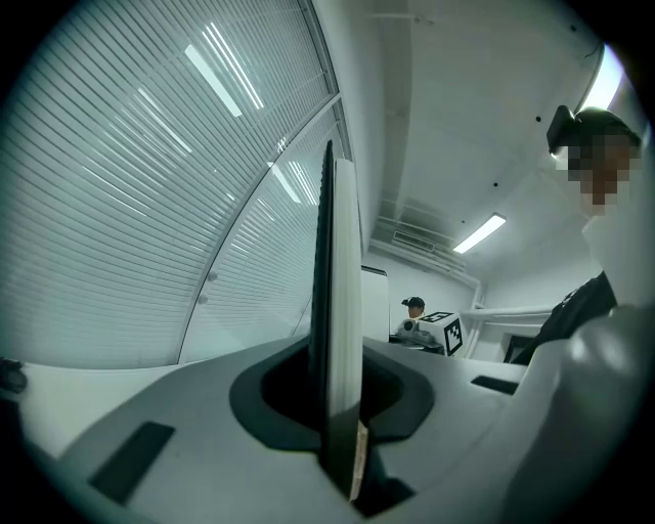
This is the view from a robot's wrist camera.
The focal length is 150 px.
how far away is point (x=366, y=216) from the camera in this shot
2.57 m

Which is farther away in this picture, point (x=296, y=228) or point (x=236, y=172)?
Point (x=296, y=228)

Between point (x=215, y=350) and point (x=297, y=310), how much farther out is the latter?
0.88 m

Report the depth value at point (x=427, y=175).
2.12 m

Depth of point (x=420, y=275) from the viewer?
3.84 m

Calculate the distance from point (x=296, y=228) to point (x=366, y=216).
1.86 m

